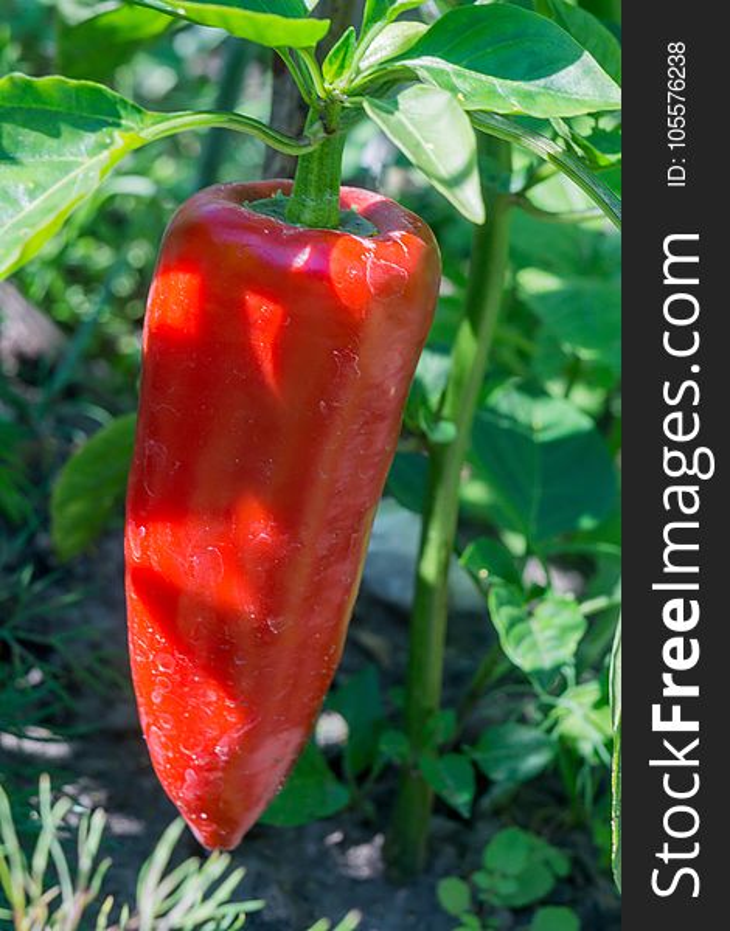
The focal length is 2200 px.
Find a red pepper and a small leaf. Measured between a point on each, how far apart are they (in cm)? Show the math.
Red pepper: at (261, 480), depth ≈ 48.1 cm
Small leaf: at (542, 463), depth ≈ 63.6 cm
Offset across the image ≈ 7.4 cm
Depth offset = 63.6 − 48.1 = 15.5 cm
Straight-line distance = √(offset across the image² + depth offset²) = √(7.4² + 15.5²) = 17.2 cm
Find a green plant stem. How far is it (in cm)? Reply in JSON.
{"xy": [444, 522], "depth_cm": 57.1}
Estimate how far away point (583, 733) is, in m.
0.584
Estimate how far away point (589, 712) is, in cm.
57.9
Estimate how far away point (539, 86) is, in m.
0.452
